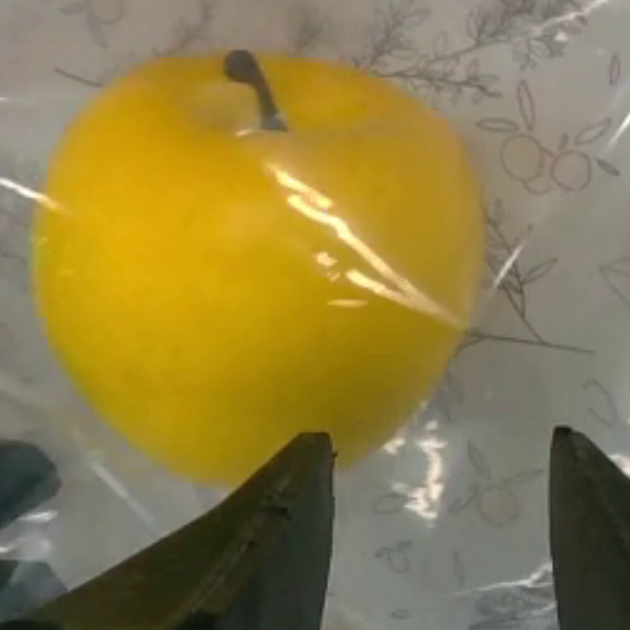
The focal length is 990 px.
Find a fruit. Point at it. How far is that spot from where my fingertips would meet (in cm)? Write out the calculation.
Where the fingertips would meet: pixel (439, 455), depth ≈ 14.9 cm
Fruit: pixel (256, 243), depth ≈ 15.3 cm
Forward = object depth - fingertip depth = 15.3 - 14.9 = 0.4 cm
Right of the fingertips ≈ -2.9 cm
Down from the fingertips ≈ -3.2 cm
Total distance = √(forward² + right² + down²) = √(0.4² + (-2.9)² + (-3.2)²) = 4.3 cm
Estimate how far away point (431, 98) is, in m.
0.206
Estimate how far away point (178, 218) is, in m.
0.154
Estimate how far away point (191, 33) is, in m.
0.217
